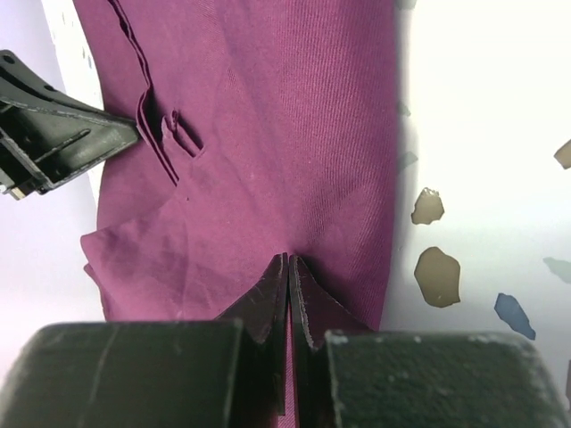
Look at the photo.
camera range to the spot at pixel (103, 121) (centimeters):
25.5
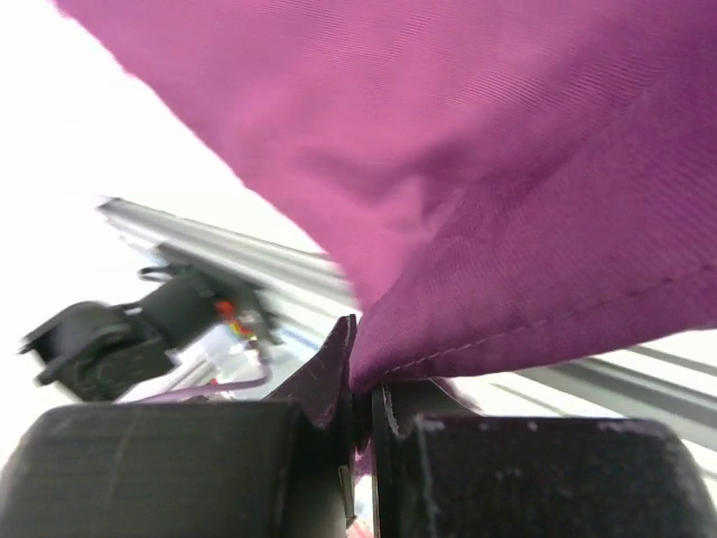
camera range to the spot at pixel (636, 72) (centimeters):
10.1
